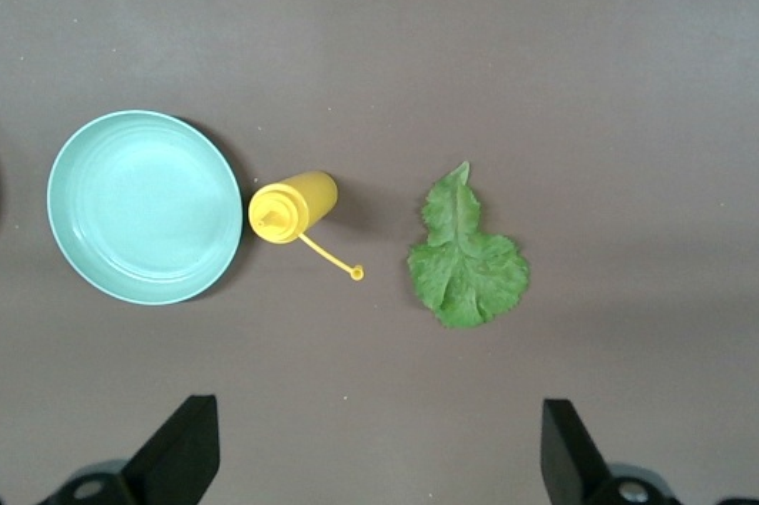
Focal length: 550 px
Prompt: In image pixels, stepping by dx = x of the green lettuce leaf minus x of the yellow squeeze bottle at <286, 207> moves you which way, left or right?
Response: right

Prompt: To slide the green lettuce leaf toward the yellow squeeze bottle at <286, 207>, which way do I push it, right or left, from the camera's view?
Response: left

